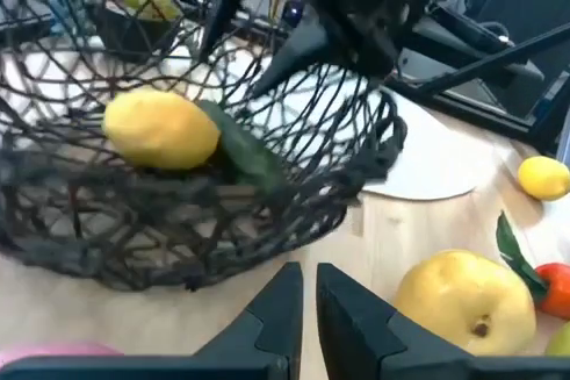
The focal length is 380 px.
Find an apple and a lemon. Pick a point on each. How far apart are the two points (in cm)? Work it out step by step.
Apple: pixel (462, 295), depth ≈ 21.0 cm
Lemon: pixel (545, 176), depth ≈ 45.0 cm
Difference in the image plane ≈ 23.8 cm
Depth difference = 45.0 - 21.0 = 24.0 cm
Distance = sqrt(difference in the image plane^2 + depth difference^2) = sqrt(23.8^2 + 24.0^2) = 33.8 cm
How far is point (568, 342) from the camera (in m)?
0.226
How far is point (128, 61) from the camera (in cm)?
43.5
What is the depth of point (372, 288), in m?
0.263
